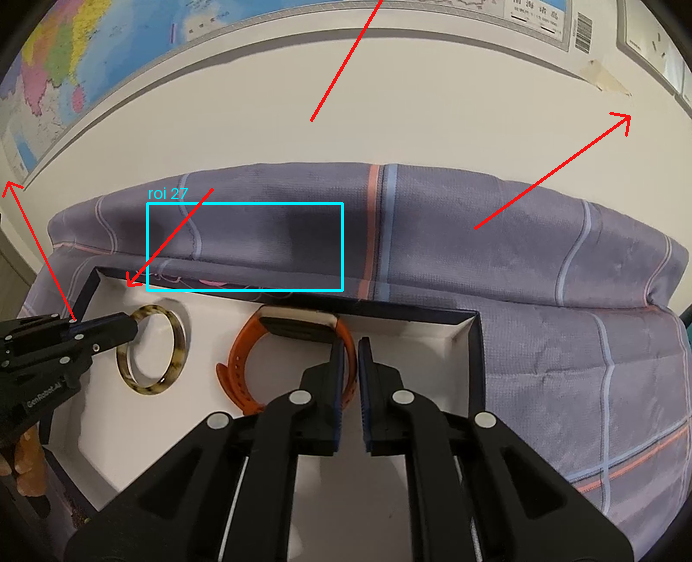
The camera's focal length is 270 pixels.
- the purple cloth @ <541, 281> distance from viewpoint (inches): 7.1
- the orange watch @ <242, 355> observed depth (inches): 5.2
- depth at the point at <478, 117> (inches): 5.1
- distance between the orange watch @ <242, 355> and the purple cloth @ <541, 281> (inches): 9.0
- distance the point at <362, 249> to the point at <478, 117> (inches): 5.1
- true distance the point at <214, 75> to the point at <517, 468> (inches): 9.8
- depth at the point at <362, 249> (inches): 7.9
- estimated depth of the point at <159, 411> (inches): 4.7
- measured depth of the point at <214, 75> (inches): 4.9
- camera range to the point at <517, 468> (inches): 1.8
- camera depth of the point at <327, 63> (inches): 4.7
